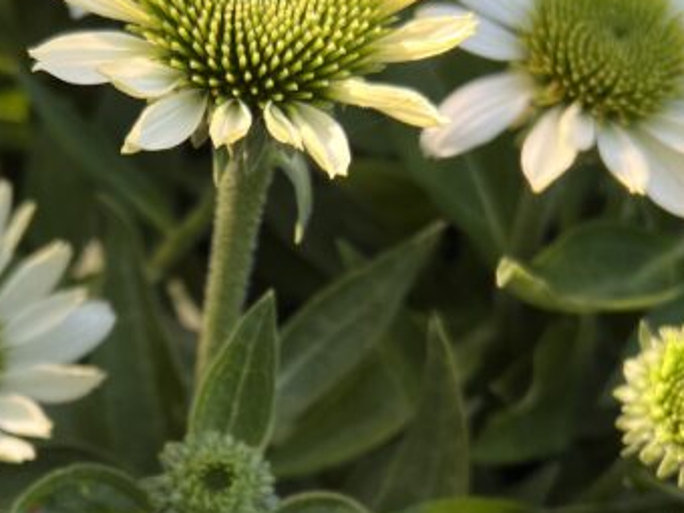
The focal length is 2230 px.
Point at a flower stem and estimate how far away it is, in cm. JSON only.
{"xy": [234, 246], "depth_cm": 28.2}
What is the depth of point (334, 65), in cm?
25.7
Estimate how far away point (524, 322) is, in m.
0.344
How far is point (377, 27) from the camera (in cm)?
26.1
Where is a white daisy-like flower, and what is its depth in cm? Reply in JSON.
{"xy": [596, 45], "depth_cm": 29.2}
